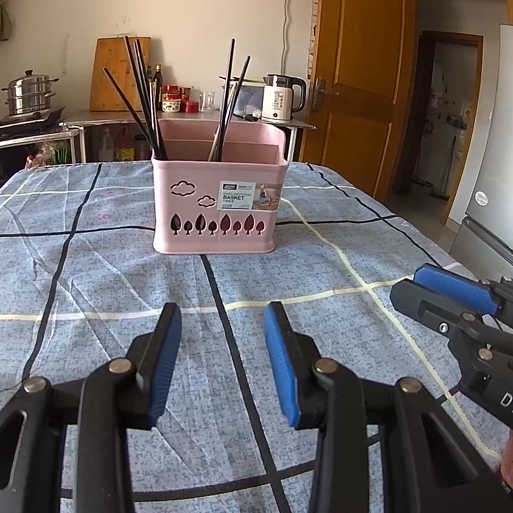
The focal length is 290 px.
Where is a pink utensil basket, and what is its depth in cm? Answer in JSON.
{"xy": [210, 208], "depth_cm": 31.8}
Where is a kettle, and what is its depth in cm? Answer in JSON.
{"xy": [278, 91], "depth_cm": 123.3}
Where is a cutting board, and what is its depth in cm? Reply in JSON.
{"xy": [111, 54], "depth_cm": 129.1}
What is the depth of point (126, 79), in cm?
136.4
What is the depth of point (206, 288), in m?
0.284
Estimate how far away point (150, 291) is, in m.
0.271
